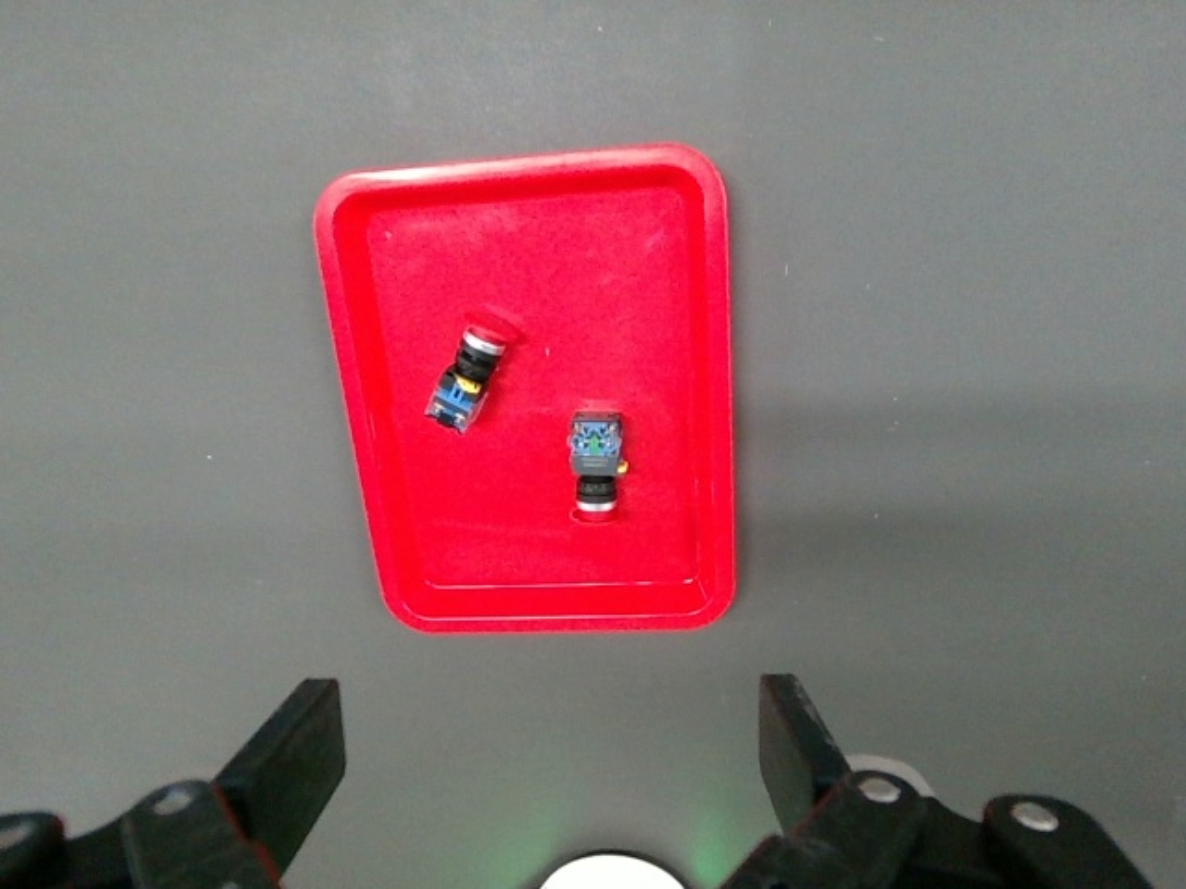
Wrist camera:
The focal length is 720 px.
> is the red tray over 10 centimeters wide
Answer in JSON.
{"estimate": true}
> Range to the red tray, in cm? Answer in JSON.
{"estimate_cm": 47.8}
